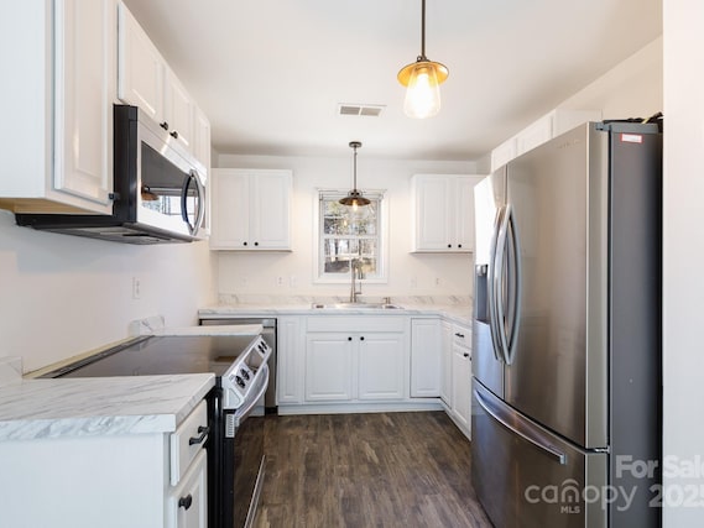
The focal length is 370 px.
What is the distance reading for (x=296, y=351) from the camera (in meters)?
3.19

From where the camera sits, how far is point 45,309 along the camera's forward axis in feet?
4.47

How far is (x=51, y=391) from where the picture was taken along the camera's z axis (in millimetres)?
1078

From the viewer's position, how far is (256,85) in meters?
2.39

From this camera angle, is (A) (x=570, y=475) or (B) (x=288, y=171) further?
(B) (x=288, y=171)

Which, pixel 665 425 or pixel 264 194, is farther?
pixel 264 194

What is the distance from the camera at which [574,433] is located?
130cm

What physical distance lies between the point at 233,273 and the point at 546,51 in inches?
123

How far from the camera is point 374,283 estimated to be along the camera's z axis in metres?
3.94

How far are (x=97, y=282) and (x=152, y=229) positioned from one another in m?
0.49

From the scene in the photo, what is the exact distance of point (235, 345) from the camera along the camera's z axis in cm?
182

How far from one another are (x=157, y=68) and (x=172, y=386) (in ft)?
4.51

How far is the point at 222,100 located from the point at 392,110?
1217 millimetres

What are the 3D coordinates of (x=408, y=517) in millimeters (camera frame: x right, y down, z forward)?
(285, 1279, 1883)

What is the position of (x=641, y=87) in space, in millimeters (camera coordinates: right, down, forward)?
(1530, -936, 1991)

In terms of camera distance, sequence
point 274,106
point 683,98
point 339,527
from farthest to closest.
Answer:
point 274,106
point 339,527
point 683,98

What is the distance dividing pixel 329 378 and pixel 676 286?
2.55 meters

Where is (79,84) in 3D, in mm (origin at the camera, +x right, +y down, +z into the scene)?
(-781, -514, 1059)

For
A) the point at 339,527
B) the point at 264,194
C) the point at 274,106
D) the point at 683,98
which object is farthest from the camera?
the point at 264,194

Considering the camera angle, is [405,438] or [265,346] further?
[405,438]

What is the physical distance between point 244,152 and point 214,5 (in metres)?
2.11

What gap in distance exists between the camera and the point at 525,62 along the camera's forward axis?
83.2 inches

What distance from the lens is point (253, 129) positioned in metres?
3.11
